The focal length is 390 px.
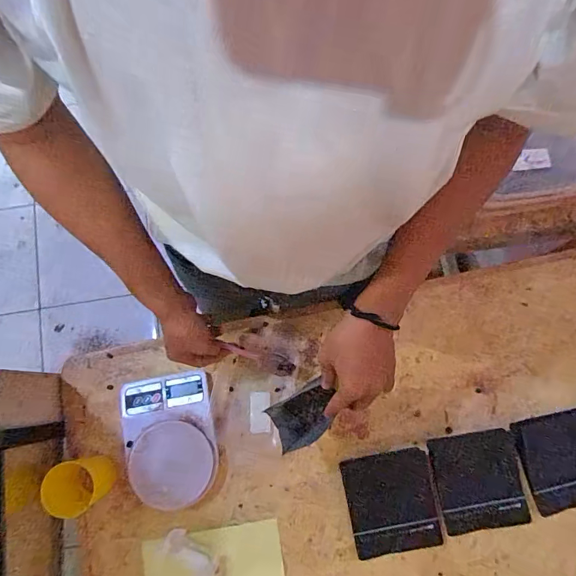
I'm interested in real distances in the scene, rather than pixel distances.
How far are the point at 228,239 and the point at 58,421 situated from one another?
0.496 m

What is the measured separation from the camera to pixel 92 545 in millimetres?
589

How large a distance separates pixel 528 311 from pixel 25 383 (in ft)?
2.679

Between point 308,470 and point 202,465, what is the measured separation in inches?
6.62

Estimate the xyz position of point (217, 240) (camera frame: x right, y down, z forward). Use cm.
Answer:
(-6.1, -4.0, 34.2)

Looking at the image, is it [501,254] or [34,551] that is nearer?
[34,551]

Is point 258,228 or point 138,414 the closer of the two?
point 258,228

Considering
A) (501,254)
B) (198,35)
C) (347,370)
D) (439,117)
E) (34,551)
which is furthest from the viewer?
(501,254)

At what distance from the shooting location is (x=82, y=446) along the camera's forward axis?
2.000 ft

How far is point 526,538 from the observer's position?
58.6 cm

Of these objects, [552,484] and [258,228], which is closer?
[258,228]

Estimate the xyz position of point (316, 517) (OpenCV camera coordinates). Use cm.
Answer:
(4.4, 36.4, 59.9)

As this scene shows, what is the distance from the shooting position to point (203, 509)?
594mm

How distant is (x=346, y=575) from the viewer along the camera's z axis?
22.79 inches

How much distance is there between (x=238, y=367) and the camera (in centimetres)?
64.5

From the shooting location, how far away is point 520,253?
71.4 centimetres

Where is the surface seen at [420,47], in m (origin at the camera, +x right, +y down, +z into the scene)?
(0.063, -0.115, 0.199)

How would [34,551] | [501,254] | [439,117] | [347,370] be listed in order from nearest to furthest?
[439,117] < [347,370] < [34,551] < [501,254]

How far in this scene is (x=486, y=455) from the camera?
0.626 m

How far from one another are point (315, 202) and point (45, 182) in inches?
11.32

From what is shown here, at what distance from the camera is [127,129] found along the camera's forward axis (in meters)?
0.242

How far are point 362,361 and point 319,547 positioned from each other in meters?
0.372

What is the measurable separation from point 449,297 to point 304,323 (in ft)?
0.851
